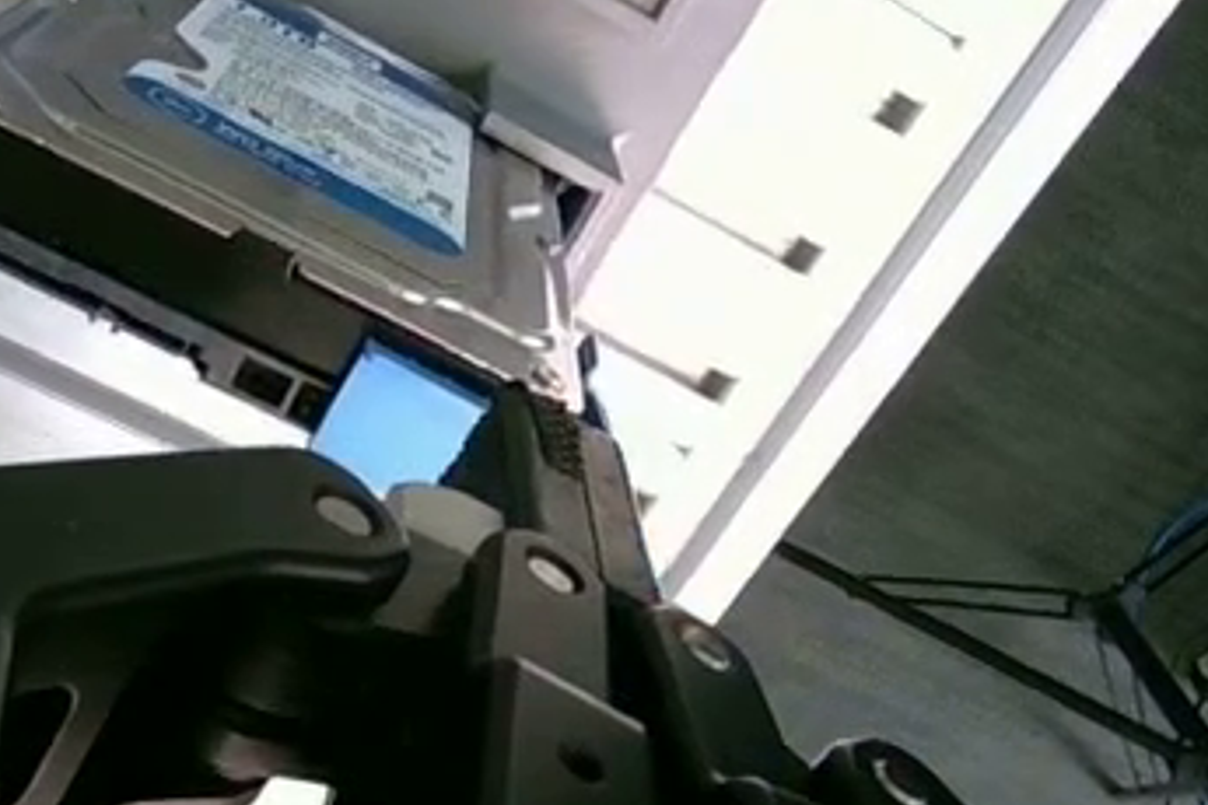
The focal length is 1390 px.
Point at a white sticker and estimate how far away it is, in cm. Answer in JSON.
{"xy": [309, 103], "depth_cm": 24.7}
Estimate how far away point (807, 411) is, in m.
0.365
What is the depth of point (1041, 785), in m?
1.465
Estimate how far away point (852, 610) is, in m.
1.352
